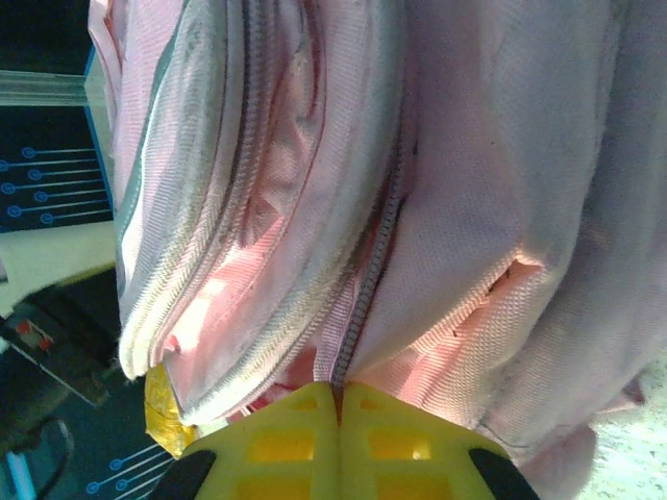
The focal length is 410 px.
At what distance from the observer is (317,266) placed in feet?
0.301

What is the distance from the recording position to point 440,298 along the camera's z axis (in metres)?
0.087

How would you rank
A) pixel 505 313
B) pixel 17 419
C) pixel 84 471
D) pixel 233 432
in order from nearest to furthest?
pixel 233 432 < pixel 505 313 < pixel 17 419 < pixel 84 471

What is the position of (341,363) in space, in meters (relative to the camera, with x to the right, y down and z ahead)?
(0.001, 0.024, 0.090)

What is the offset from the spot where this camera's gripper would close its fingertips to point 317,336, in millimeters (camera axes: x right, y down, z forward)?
(-6, -15, 5)

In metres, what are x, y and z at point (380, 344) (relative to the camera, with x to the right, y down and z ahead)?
(0.010, 0.020, 0.089)

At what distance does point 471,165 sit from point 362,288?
36 mm

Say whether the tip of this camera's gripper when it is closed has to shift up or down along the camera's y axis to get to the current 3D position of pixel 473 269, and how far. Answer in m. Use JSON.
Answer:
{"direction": "up", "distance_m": 0.031}

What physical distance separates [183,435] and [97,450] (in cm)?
24.3

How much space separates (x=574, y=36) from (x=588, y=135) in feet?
0.064

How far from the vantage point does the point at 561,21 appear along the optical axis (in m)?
0.077

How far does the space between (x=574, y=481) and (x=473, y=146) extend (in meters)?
0.139

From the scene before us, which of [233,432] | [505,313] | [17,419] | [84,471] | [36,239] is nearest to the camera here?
[233,432]

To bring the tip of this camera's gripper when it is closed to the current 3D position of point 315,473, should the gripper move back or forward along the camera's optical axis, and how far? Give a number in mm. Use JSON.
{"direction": "back", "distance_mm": 36}

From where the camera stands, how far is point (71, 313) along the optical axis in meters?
0.253

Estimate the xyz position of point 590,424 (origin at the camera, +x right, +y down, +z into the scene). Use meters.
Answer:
(0.097, 0.065, 0.154)

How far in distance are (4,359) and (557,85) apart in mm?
299

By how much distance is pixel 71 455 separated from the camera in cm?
65.2

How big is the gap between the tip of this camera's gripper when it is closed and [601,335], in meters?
0.075

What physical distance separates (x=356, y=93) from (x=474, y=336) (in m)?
0.061

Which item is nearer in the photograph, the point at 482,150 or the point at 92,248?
the point at 482,150

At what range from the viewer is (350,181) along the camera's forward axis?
8.7cm

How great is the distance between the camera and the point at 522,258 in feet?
0.275

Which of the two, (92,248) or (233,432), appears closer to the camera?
(233,432)

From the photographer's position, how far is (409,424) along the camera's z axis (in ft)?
0.233

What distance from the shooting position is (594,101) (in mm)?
83
